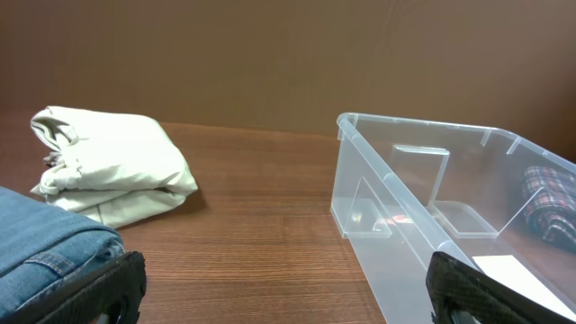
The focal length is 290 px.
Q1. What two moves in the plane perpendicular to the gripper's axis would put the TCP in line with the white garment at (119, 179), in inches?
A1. Left 7.2 inches, then down 3.2 inches.

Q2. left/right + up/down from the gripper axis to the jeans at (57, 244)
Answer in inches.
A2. Left 7.4 inches, then down 3.5 inches.

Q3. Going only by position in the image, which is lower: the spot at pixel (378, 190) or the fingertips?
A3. The fingertips.

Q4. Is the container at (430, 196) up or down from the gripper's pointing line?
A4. Down.

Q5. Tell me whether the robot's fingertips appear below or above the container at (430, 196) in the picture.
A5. Below.

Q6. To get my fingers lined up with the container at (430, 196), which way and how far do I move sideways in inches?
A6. Right 8.6 inches.

